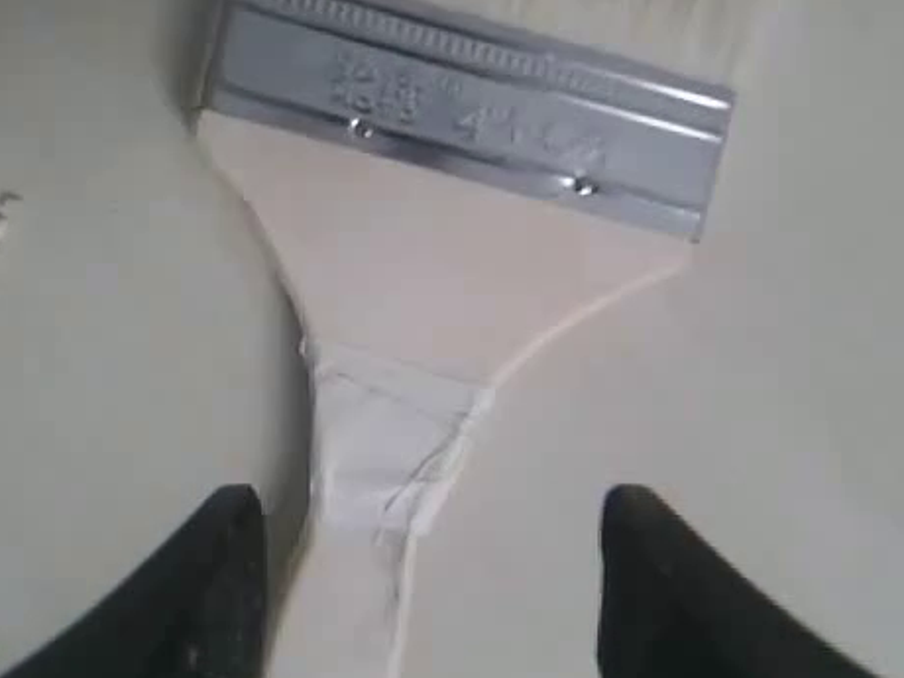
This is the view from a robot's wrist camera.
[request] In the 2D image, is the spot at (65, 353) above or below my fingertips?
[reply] Above
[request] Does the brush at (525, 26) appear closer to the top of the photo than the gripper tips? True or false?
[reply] True
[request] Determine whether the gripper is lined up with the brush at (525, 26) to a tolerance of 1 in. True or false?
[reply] False
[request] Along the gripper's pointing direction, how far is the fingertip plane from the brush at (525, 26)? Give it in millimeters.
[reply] 89 mm
